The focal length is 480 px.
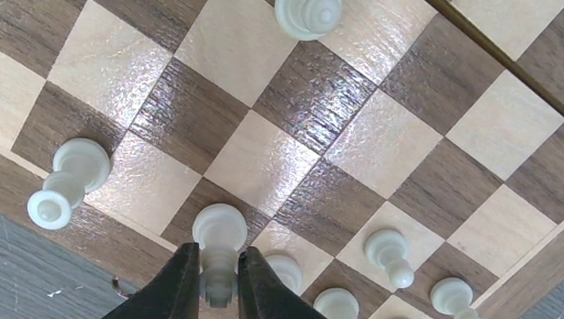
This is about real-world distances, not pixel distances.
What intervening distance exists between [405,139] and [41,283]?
16.9 cm

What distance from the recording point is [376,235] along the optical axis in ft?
0.597

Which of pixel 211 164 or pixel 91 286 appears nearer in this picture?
pixel 211 164

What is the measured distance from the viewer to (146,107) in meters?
0.157

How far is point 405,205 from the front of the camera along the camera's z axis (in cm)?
18.1

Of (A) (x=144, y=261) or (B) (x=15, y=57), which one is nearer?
(B) (x=15, y=57)

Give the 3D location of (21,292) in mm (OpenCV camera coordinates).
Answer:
(-121, 61, 204)

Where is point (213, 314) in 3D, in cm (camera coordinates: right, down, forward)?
(-2.8, 6.3, 18.7)

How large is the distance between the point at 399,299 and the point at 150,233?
0.104 m

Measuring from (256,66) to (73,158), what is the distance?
0.067 m

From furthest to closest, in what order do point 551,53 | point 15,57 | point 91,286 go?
point 91,286 → point 551,53 → point 15,57

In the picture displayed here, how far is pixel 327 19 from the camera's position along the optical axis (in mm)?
146

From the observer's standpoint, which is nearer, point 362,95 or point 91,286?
point 362,95

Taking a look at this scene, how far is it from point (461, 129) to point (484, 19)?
36 millimetres

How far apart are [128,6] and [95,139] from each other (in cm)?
4.5

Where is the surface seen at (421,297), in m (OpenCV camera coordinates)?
(0.056, 0.056, 0.197)

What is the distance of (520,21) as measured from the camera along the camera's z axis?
6.37 inches

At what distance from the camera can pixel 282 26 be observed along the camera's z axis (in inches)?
6.02

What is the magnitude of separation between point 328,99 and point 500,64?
0.056 metres

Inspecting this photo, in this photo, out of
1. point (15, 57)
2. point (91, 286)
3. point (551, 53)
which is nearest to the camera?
point (15, 57)

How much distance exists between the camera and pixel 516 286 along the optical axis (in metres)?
0.199

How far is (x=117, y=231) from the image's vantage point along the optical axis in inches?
6.76

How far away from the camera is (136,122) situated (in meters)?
0.158
